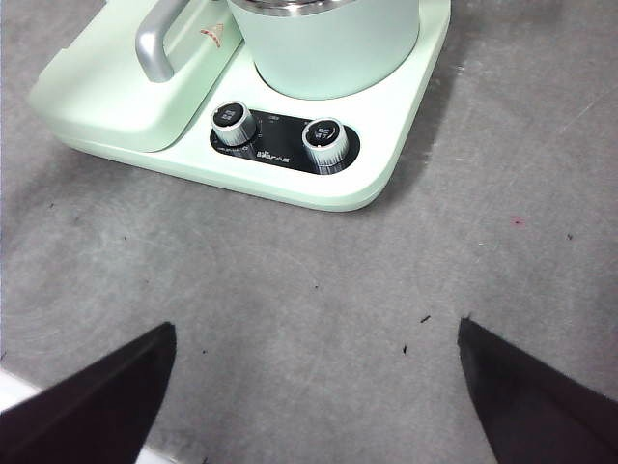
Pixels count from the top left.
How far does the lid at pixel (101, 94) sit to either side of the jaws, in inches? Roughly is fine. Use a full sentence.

The left/right gap between the gripper fingers and the lid at pixel (101, 94) measures 8in to the left.

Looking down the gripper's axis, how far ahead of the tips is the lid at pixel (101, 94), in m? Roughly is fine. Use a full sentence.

The gripper's remaining advance to be level with the lid at pixel (101, 94) is 0.30m.

